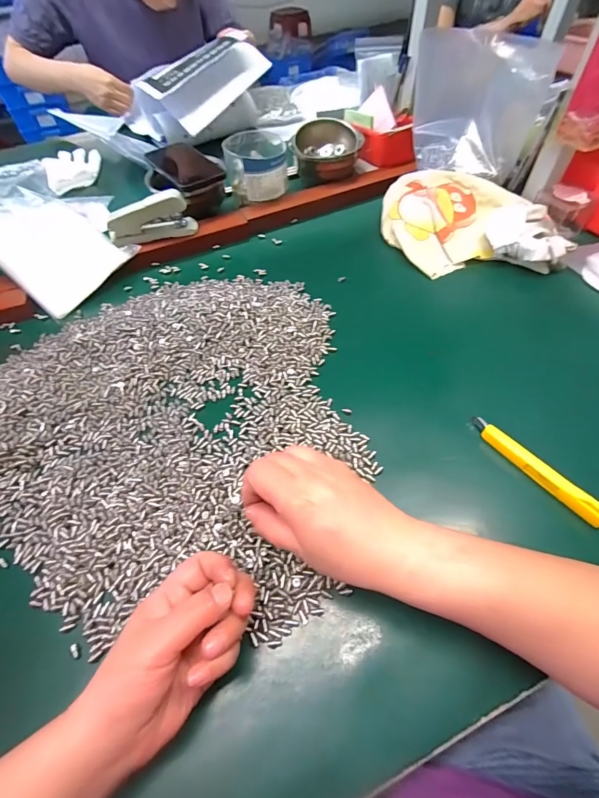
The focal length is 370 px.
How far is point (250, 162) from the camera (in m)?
0.572
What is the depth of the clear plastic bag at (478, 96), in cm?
51.1
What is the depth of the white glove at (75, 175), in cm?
73.4
